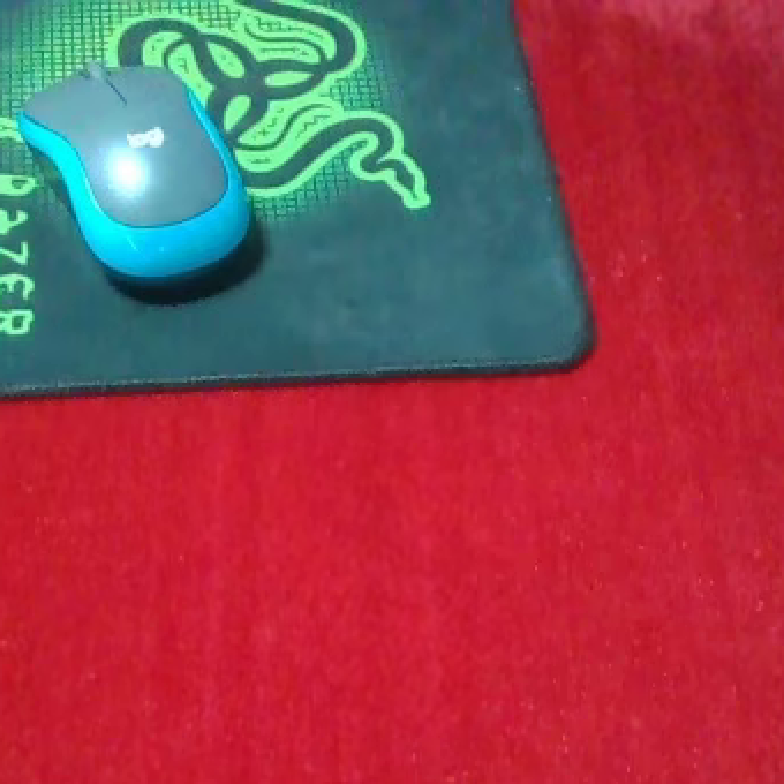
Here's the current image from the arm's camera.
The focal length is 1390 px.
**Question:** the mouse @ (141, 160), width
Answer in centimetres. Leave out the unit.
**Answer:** 5.2

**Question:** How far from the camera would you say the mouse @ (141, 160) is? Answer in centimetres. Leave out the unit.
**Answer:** 43.1

